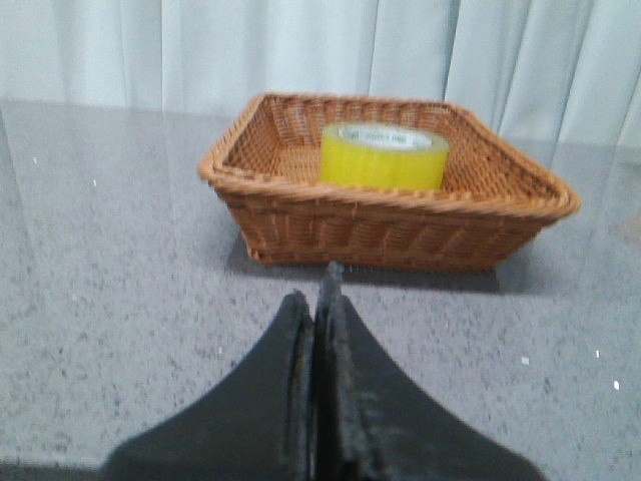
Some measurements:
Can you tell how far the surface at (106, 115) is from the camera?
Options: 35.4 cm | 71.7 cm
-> 71.7 cm
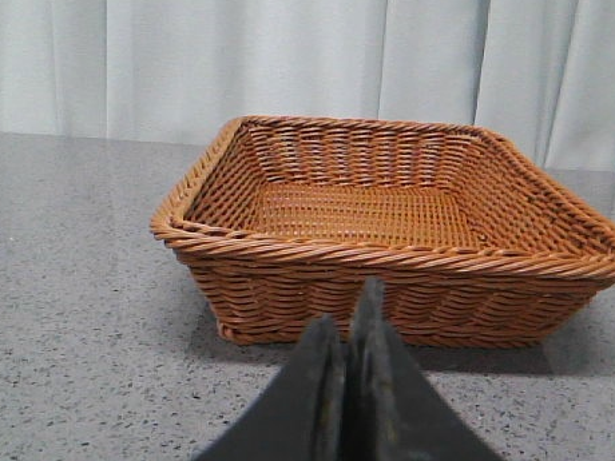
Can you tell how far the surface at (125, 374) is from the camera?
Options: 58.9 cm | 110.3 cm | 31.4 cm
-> 31.4 cm
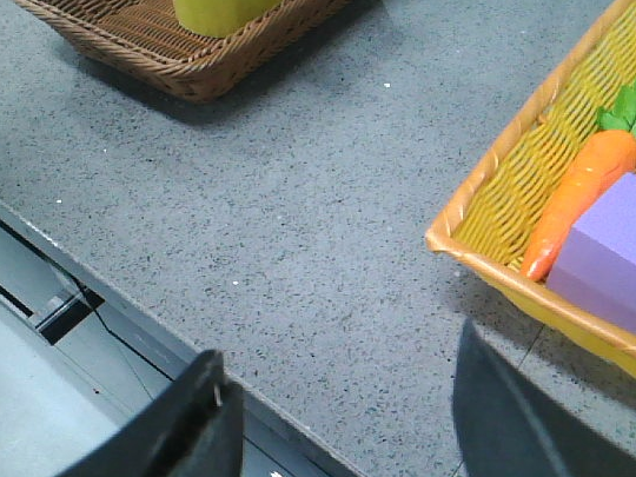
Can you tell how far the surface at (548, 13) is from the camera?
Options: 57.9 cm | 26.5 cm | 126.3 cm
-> 57.9 cm
